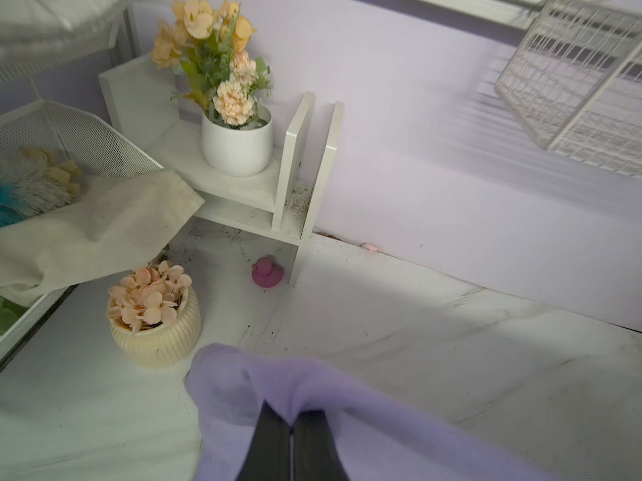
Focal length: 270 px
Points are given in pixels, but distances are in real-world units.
| dist the point at (248, 22) to the point at (372, 50) | 15.9 centimetres |
| depth of the point at (248, 22) | 28.2 centimetres |
| camera depth of the point at (520, 351) | 49.5 centimetres |
| the point at (53, 360) camera depth | 30.8 centimetres |
| which nearer the point at (22, 157) or the point at (372, 50) | the point at (22, 157) |
| the point at (22, 157) → the point at (520, 351) length | 72.0 centimetres |
